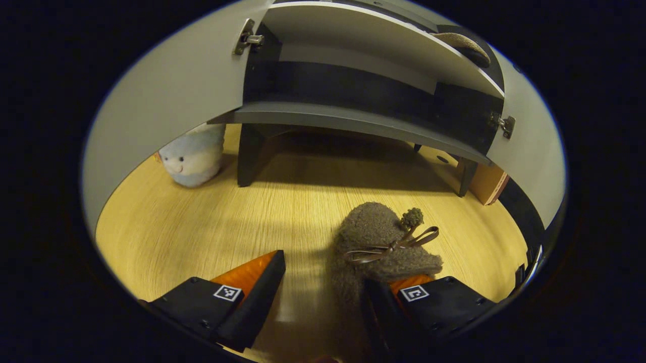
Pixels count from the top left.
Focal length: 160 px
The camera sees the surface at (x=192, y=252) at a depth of 4.9 in.
